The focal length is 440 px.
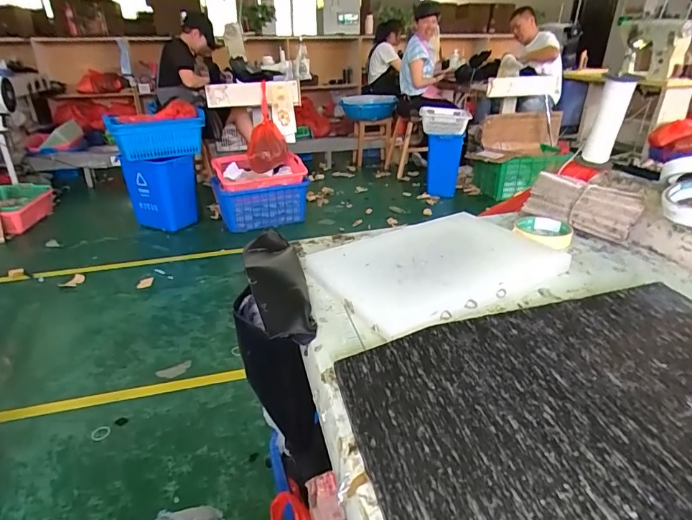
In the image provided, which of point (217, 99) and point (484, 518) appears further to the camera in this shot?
point (217, 99)

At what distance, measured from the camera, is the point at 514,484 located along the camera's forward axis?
0.30 metres

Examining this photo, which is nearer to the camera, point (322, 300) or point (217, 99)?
point (322, 300)

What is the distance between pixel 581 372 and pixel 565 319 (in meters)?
0.08

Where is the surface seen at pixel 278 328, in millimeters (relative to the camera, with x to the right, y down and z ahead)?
(-79, 81, 522)

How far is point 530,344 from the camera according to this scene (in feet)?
1.42

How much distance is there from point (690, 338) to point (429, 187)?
246.2 centimetres

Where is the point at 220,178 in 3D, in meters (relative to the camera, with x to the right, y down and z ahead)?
(-0.768, -0.497, 2.699)

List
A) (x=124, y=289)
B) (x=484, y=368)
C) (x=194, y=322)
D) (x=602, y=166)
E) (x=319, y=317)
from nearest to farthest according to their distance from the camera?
(x=484, y=368), (x=319, y=317), (x=602, y=166), (x=194, y=322), (x=124, y=289)

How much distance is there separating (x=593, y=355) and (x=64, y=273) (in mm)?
2656

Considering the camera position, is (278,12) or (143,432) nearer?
(143,432)

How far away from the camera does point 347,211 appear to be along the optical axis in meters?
2.87

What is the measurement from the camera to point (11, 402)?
1638mm

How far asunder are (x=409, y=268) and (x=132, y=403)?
132.9 centimetres

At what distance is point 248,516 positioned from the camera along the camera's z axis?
3.645ft

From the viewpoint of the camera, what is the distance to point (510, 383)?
0.39 meters

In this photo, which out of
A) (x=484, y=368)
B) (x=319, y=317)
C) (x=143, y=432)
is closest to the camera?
(x=484, y=368)

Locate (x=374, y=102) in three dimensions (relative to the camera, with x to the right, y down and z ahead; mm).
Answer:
(179, -995, 2796)

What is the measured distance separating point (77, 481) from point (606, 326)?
1.42 metres

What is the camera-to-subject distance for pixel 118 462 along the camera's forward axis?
1.30 metres

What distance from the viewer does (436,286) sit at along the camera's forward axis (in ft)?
1.74

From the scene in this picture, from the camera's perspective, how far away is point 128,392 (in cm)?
154.3

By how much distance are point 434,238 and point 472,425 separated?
1.048ft
